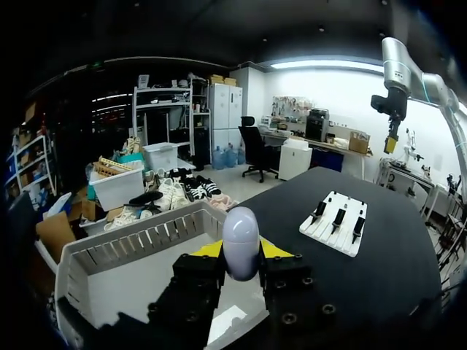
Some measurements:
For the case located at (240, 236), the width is 2.4cm.
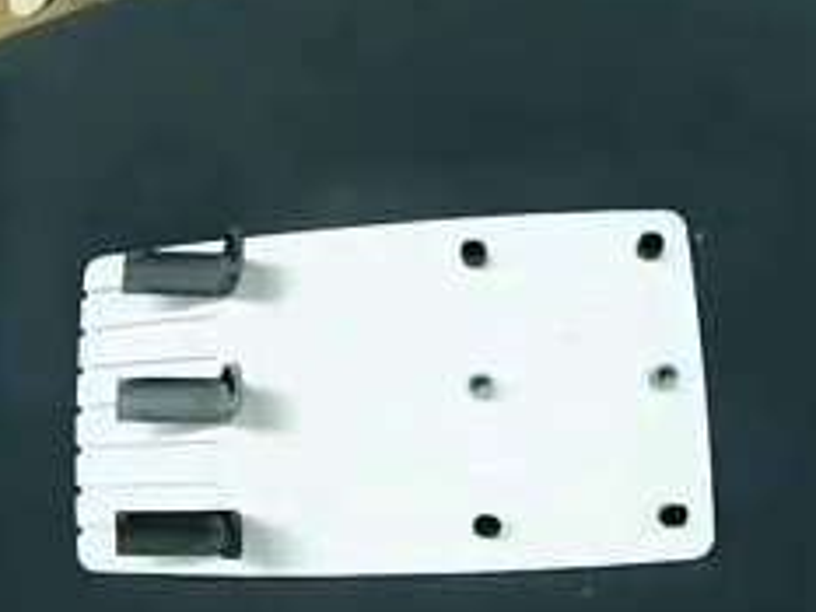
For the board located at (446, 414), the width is 16.0cm.
